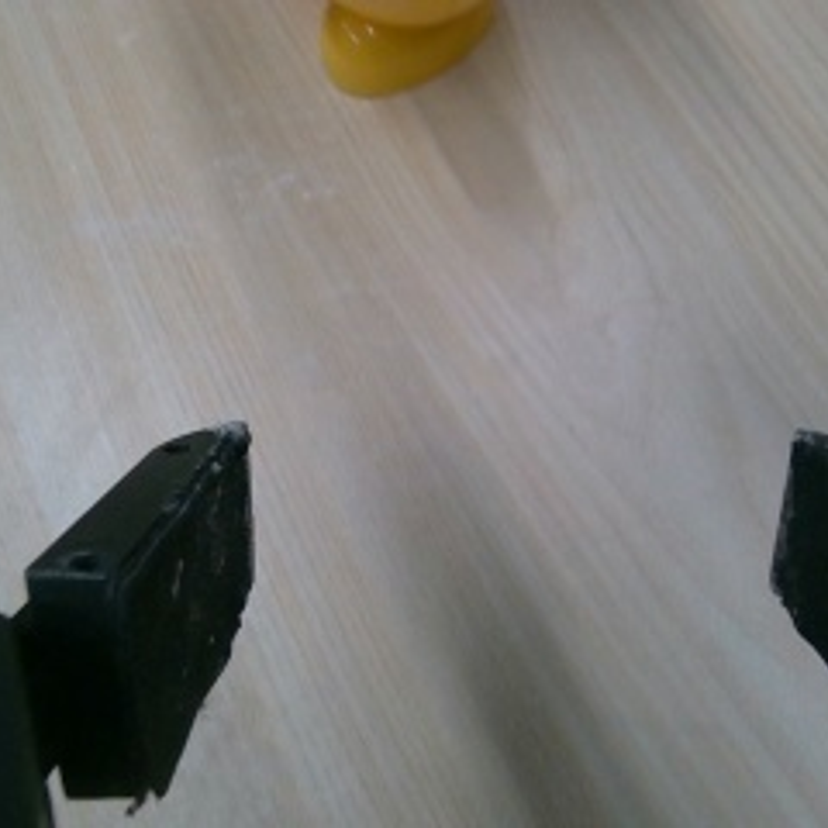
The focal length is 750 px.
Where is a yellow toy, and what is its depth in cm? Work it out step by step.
Position in the image: (395, 43)
Endpoints: (322, 48), (470, 48)
Size in pixels = 470 − 322 = 148 px
Real size ≈ 3.8 cm
Depth = focal length × real size ÷ size in pixels = 750 × 3.8 ÷ 148 = 19.3 cm
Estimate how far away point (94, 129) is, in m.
0.199
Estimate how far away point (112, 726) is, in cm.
6.7
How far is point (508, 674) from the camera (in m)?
0.158
